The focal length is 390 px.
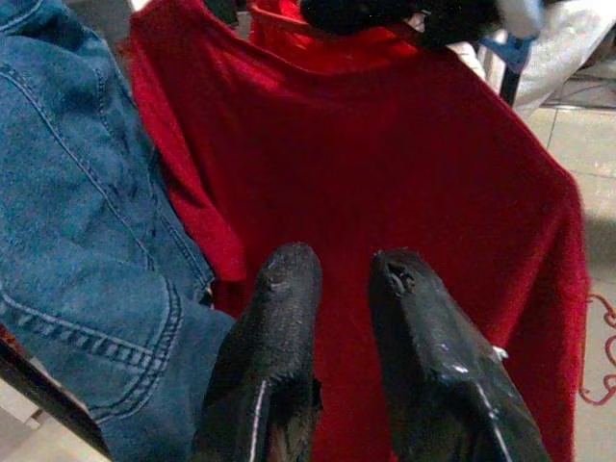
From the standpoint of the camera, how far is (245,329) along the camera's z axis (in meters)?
0.068

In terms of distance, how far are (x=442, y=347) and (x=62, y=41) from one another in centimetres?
34.5

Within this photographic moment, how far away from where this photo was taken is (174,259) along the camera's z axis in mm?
381

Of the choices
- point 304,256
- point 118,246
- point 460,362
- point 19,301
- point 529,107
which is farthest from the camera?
point 529,107

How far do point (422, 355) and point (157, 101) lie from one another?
1.209 ft

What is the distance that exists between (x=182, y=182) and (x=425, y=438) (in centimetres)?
36.3

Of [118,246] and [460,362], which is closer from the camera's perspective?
[460,362]

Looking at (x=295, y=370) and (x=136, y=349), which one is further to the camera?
(x=136, y=349)

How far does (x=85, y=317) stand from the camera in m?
0.226

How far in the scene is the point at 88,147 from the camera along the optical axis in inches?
11.54

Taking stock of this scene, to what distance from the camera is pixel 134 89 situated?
35.6cm

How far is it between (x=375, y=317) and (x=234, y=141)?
311 mm

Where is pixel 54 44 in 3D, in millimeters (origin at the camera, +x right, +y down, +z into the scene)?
(-180, -130, 274)

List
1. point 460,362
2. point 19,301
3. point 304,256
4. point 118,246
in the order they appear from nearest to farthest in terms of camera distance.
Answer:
point 460,362 → point 304,256 → point 19,301 → point 118,246

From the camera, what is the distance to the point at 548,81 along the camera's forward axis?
636mm

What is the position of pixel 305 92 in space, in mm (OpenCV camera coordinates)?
(-5, -105, 299)

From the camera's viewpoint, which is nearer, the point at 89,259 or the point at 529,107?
the point at 89,259

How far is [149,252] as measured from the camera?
1.157ft

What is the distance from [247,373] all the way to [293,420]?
0.010m

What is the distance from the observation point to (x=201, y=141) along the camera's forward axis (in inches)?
14.97

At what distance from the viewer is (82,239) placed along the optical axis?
0.910 feet

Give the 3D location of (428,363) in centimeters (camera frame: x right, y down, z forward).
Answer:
(1.8, 2.1, 6.1)

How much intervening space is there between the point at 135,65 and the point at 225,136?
100mm
